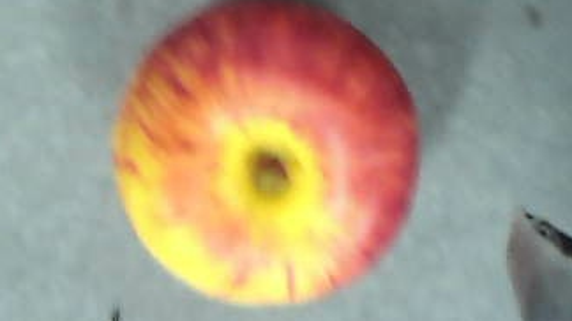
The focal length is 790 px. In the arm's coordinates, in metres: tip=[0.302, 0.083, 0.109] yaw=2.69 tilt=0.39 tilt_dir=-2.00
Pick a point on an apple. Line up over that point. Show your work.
Apple: at (267, 152)
Where the gripper would land: (252, 198)
Gap right in the picture ~ 0.003 m
Gap up in the picture ~ 0.009 m
Picture right, in the arm's axes = (cos(yaw), sin(yaw)) = (cos(2.69), sin(2.69)) = (-0.900, 0.436)
Picture up, in the arm's axes = (-sin(yaw), cos(yaw)) = (-0.436, -0.900)
Move = gap right * picture right + gap up * picture up = 0.003 * (-0.900, 0.436) + 0.009 * (-0.436, -0.900) = (-0.007, -0.007) m
Target = tip + move = (0.302, 0.083) + (-0.007, -0.007) = (0.295, 0.076) m
Length of the move = sqrt((-0.007)**2 + (-0.007)**2) = 0.010 m
Lined up to begin with (within 0.02 m)? 0.010 < 0.02, so yes
